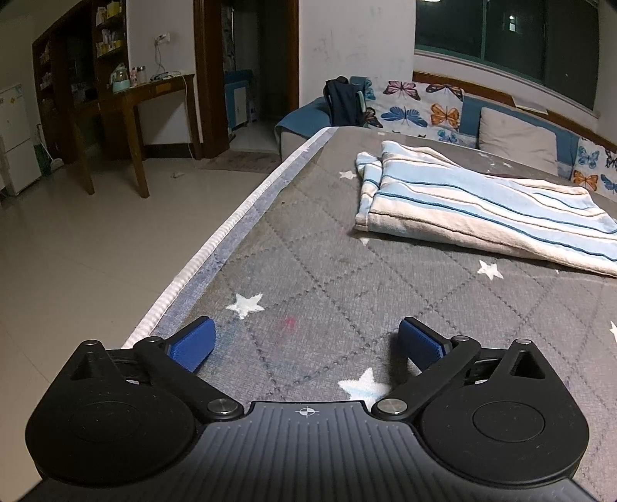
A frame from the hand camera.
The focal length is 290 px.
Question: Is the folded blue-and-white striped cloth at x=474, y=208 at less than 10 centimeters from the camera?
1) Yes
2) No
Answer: 2

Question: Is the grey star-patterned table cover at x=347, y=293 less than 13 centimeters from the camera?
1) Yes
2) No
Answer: 2

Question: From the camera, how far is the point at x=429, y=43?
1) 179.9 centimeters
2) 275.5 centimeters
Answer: 1

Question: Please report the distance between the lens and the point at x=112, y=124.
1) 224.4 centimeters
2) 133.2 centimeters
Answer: 1

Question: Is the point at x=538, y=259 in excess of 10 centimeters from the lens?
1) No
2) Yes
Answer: 2

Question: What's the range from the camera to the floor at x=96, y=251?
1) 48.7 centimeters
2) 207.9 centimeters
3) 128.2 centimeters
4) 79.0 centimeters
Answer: 3

